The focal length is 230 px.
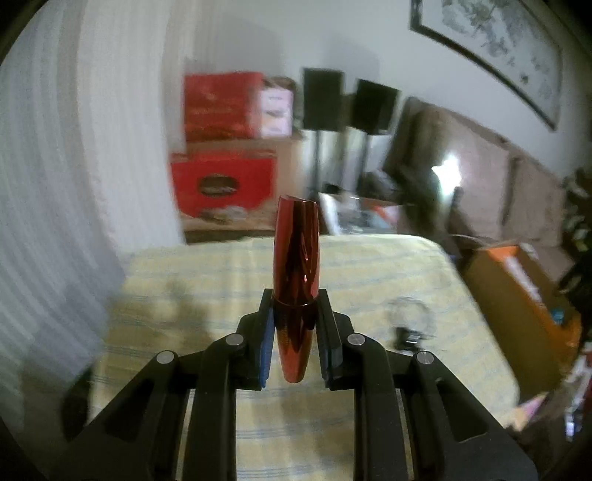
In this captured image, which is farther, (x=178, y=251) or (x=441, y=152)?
(x=441, y=152)

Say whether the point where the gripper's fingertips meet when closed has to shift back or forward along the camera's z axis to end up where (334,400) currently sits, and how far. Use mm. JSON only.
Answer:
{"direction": "forward", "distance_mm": 72}

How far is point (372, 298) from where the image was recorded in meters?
0.322

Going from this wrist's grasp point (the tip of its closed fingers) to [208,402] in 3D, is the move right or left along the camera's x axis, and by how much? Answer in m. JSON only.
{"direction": "left", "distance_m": 0.023}

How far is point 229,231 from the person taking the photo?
2.290 ft

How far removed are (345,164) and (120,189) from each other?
1.014m

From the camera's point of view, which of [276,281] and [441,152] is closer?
[276,281]

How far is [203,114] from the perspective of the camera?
0.537m

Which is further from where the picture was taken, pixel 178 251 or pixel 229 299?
pixel 178 251

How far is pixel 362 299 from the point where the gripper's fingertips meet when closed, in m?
0.223

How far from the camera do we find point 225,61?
29.52 inches

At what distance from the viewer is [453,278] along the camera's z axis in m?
0.358

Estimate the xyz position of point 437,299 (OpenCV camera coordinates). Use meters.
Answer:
(0.242, 0.104, 0.320)

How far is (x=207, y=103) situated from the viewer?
52.3 cm

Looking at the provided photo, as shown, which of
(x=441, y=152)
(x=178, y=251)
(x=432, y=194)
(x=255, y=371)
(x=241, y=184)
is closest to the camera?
(x=255, y=371)

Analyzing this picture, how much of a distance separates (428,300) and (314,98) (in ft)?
2.181

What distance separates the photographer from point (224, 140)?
23.55 inches

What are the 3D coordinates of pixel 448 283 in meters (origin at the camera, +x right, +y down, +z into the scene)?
(0.287, 0.084, 0.349)

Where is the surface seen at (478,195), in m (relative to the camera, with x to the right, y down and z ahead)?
(0.836, -0.194, 0.775)

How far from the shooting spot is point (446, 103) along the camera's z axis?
861mm

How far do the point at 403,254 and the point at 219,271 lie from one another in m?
0.334

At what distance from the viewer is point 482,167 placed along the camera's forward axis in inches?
30.00

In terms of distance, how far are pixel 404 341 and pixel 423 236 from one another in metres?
0.581

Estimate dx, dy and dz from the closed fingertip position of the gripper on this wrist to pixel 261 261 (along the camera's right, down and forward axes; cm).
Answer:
(-5.2, 0.3, 23.4)

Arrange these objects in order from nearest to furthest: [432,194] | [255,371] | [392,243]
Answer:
[255,371] → [392,243] → [432,194]

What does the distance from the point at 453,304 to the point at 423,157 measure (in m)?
0.804

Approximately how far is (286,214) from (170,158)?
0.634 m
